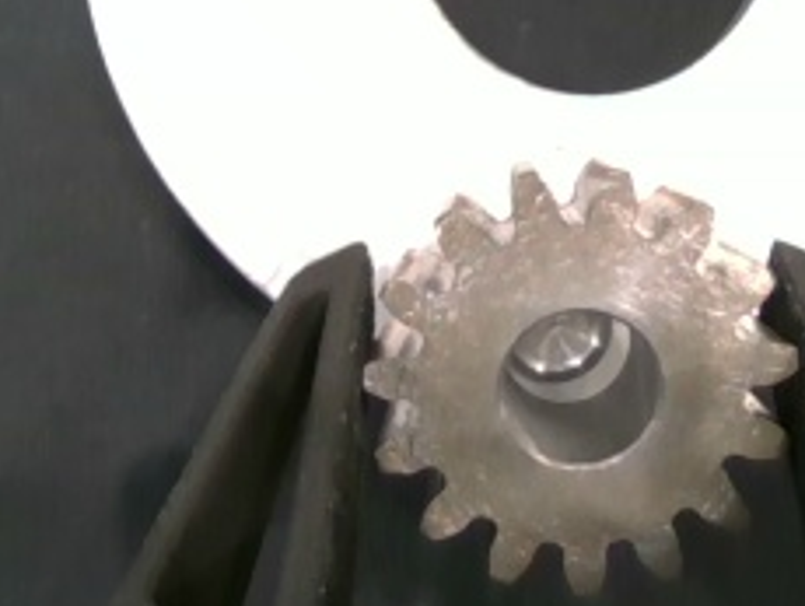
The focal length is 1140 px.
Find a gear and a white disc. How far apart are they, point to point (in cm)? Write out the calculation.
Gear: pixel (579, 352), depth ≈ 11.6 cm
White disc: pixel (323, 117), depth ≈ 15.4 cm
Offset in the image plane ≈ 4.4 cm
Depth offset = 15.4 - 11.6 = 3.8 cm
Distance = √(offset in the image plane² + depth offset²) = √(4.4² + 3.8²) = 5.8 cm
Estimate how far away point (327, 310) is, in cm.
10.7
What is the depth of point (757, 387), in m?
0.110
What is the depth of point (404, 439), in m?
0.112
